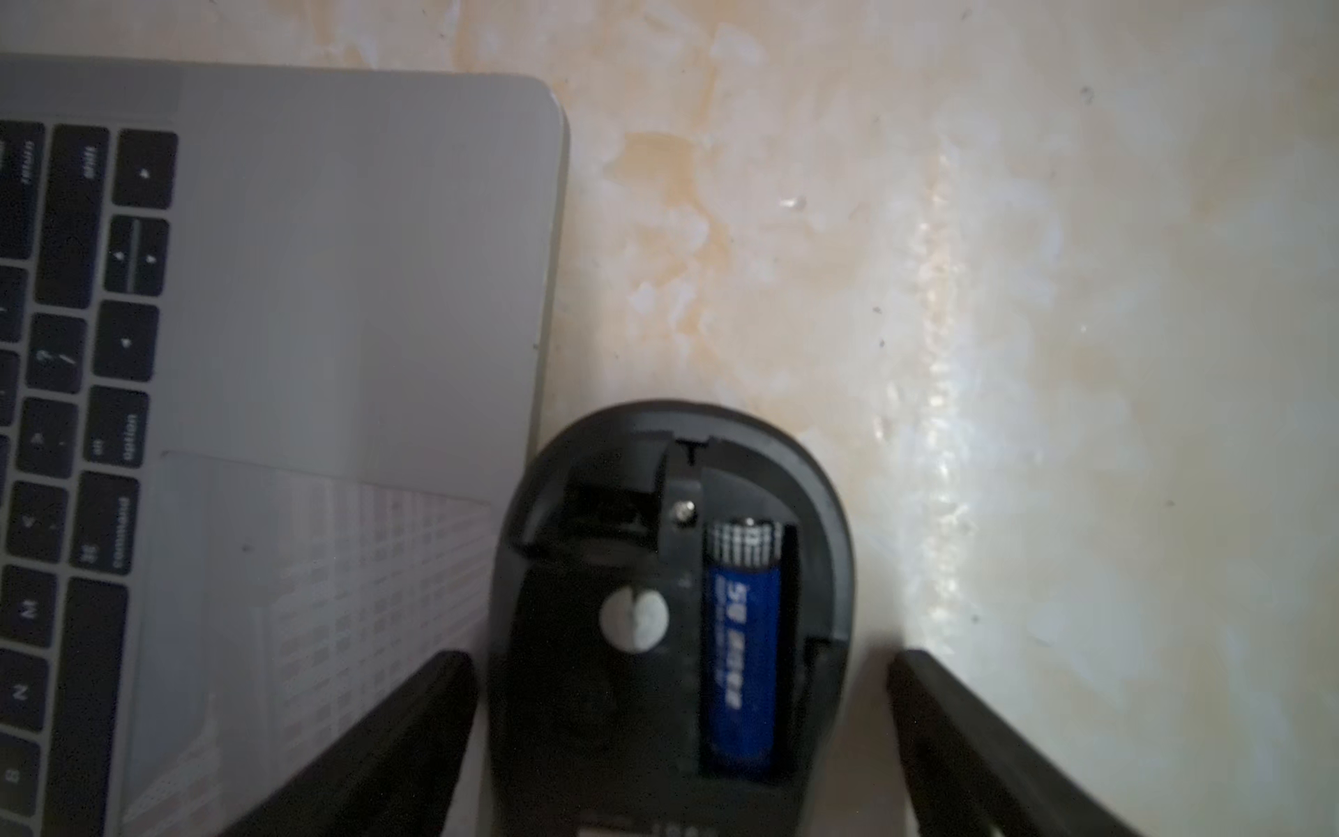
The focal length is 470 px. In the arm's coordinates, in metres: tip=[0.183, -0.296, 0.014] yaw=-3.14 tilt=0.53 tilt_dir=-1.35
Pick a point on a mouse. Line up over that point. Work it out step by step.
Mouse: at (667, 615)
Where the gripper would land: (676, 678)
Error right in the image: about 0.002 m
Error up in the image: about 0.021 m
Image right, in the arm's axes = (cos(yaw), sin(yaw)) = (cos(-3.14), sin(-3.14)) = (-1.000, -0.002)
Image up, in the arm's axes = (-sin(yaw), cos(yaw)) = (0.002, -1.000)
Move = error right * image right + error up * image up = 0.002 * (-1.000, -0.002) + 0.021 * (0.002, -1.000) = (-0.002, -0.021) m
New position = tip + move = (0.183, -0.296) + (-0.002, -0.021) = (0.181, -0.317) m
Distance to move = sqrt((-0.002)^2 + (-0.021)^2) = 0.021 m
Lined up before moving (within 0.02 m)? 0.021 >= 0.02, so no
